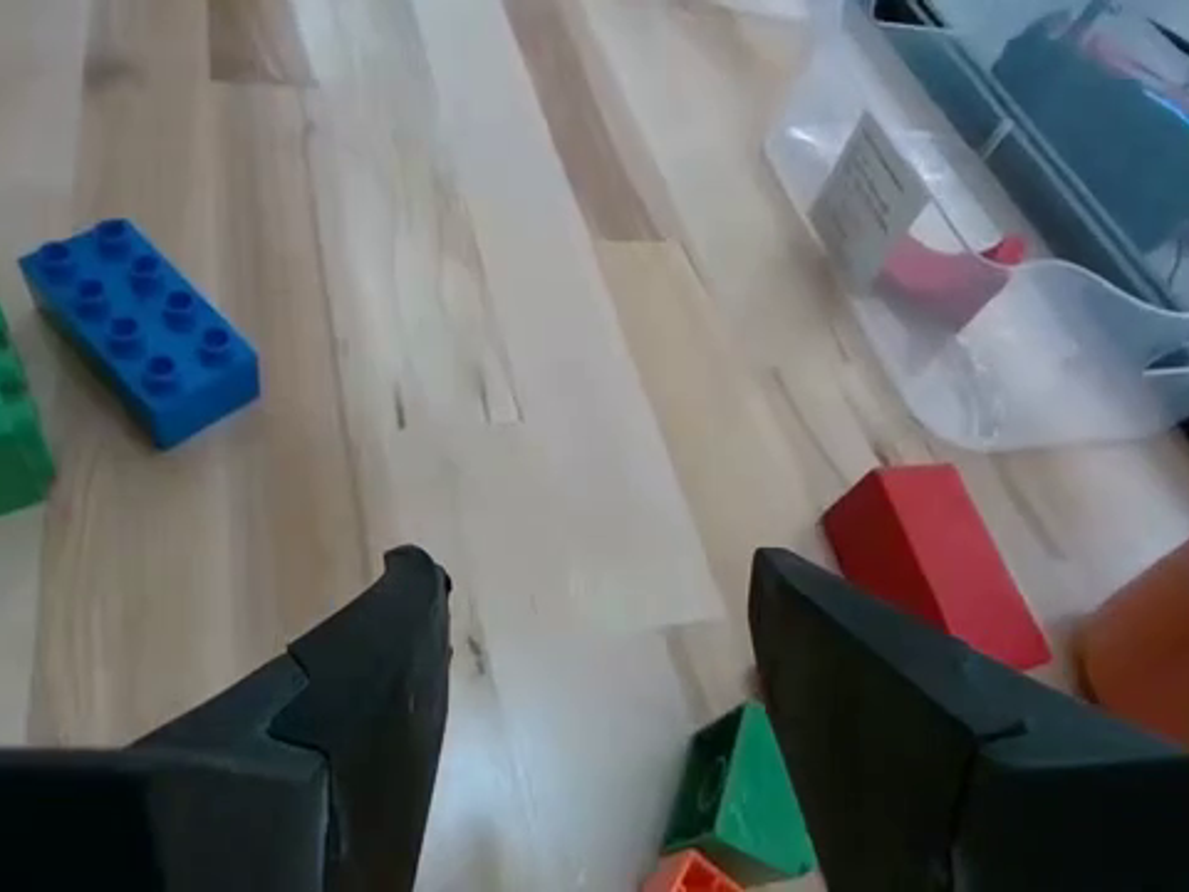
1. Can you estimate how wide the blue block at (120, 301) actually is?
3 centimetres
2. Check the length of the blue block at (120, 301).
7 centimetres
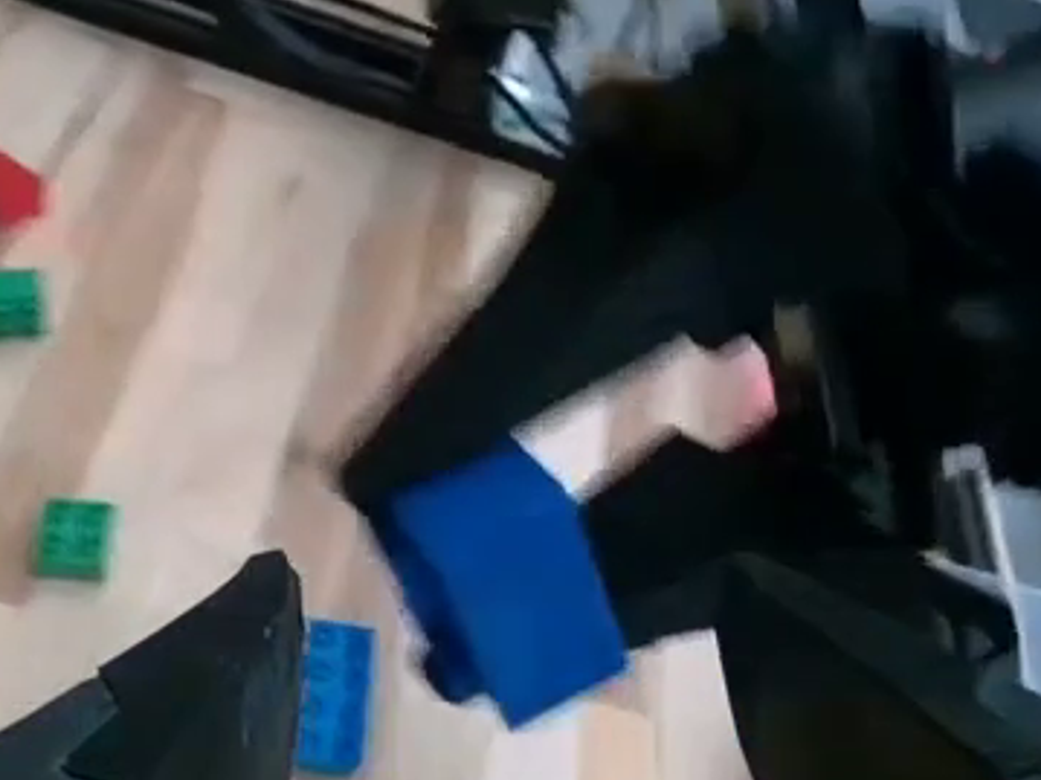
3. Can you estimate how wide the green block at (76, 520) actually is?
3 centimetres
